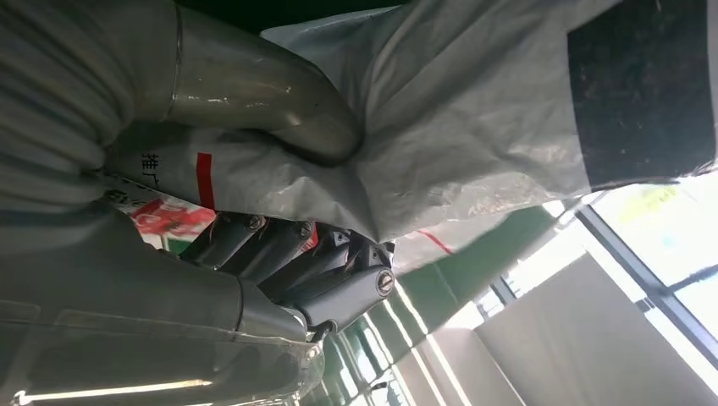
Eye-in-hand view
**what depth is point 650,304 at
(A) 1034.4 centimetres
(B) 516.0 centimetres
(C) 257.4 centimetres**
C

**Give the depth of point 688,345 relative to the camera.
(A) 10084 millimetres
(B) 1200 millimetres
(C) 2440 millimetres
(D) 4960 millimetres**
C

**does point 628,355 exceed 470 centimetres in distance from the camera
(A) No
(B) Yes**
A

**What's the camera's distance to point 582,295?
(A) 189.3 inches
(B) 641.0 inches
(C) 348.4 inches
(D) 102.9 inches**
D

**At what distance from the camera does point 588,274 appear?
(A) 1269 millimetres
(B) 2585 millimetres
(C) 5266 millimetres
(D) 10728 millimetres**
B

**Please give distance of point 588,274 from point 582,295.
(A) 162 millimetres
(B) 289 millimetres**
A

